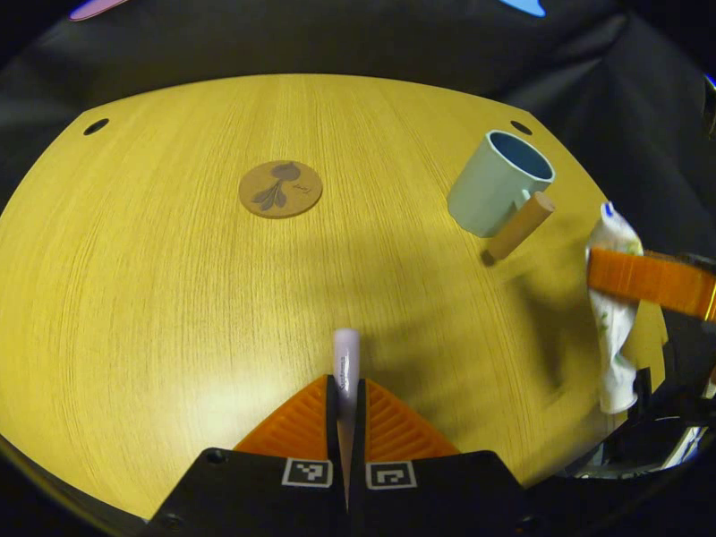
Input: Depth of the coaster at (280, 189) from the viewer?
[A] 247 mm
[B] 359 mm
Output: A
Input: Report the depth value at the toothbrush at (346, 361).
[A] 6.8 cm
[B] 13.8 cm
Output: B
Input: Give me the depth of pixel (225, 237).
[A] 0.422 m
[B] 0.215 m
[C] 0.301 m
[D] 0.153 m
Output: B
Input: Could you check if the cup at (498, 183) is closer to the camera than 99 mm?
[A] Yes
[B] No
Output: B
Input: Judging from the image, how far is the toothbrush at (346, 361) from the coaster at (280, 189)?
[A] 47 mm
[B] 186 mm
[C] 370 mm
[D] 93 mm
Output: B
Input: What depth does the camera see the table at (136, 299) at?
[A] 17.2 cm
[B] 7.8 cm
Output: A
